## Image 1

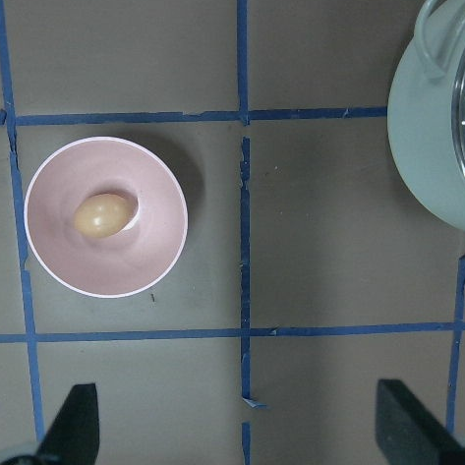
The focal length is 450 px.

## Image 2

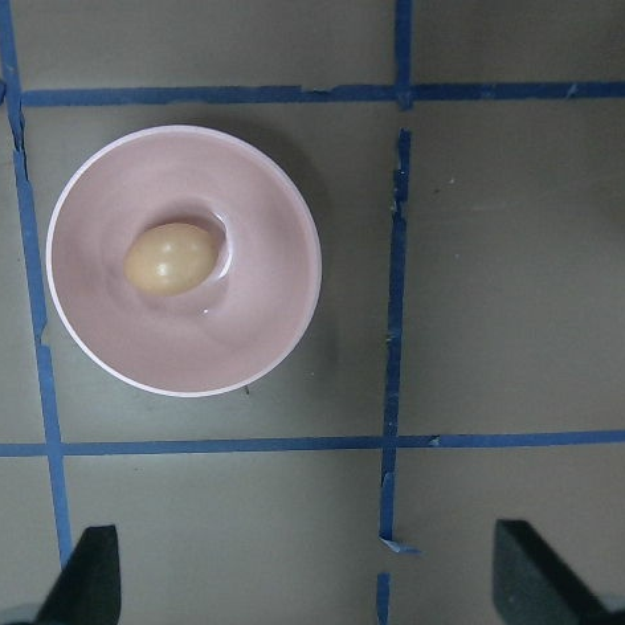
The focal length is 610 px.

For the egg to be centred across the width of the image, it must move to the right.
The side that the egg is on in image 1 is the left.
